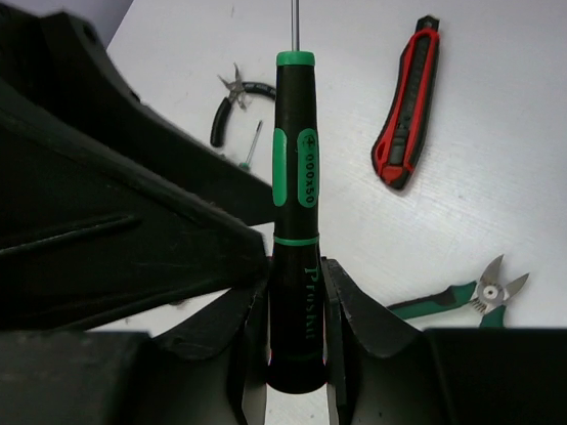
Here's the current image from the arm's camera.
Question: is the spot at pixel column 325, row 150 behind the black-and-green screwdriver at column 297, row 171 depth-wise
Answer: yes

